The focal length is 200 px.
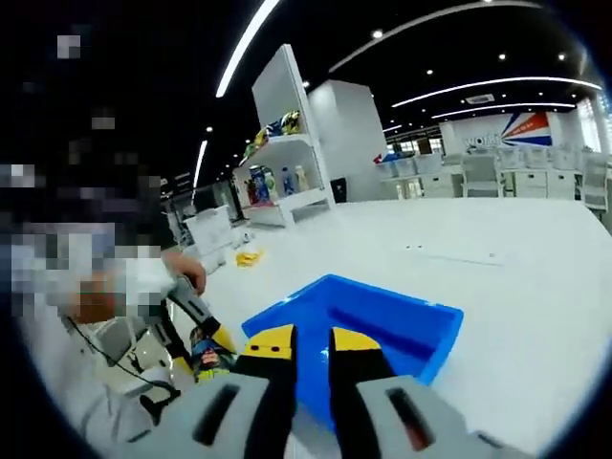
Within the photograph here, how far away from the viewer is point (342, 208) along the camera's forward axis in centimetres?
125.4

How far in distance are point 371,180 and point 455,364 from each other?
9.236ft

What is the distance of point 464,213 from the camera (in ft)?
1.952

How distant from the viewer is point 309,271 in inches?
20.94

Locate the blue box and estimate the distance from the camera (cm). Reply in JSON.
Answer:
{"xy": [383, 320], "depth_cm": 25.0}

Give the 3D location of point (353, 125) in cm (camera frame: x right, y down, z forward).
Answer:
(56.5, -161.6, 279.6)

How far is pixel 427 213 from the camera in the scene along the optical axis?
718mm

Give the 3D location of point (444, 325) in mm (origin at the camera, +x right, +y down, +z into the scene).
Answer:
(141, 106, 172)

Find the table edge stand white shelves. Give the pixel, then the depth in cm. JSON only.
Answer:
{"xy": [282, 182], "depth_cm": 151.9}

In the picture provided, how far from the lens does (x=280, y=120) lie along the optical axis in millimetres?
1154

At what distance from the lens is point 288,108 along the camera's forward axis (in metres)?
1.261

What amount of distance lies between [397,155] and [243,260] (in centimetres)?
245.4

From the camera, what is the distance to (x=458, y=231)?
48.4cm

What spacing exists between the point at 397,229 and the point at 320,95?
2994mm

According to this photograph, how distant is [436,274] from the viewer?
1.129 ft

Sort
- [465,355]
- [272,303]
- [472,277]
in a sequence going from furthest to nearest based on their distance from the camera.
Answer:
1. [272,303]
2. [472,277]
3. [465,355]

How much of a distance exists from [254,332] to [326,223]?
2.578 feet

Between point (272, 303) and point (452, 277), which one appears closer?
point (452, 277)
